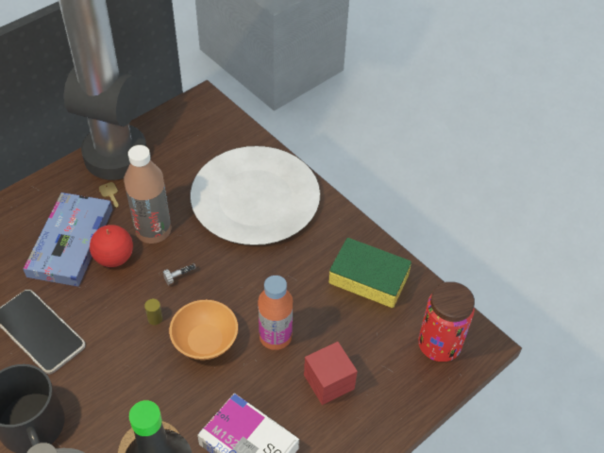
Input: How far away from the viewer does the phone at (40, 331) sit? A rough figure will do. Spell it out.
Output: one hundred twenty centimetres
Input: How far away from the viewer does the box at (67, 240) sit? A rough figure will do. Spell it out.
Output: one hundred twenty-nine centimetres
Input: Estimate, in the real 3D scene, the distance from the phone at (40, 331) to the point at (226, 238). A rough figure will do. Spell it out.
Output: thirty-one centimetres
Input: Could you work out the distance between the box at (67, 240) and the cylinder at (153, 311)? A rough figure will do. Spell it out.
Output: twenty centimetres
